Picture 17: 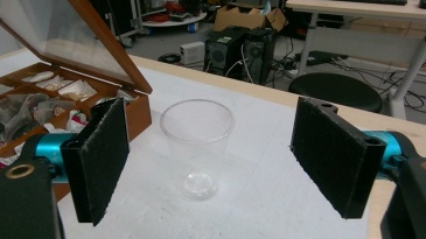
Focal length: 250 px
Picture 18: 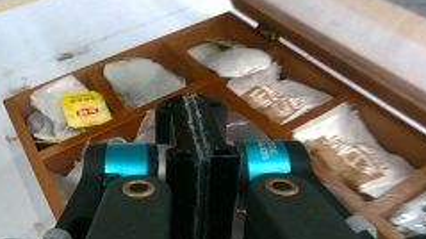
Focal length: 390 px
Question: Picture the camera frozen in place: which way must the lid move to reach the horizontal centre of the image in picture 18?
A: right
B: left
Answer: B

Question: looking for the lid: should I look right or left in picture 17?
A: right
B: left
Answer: B

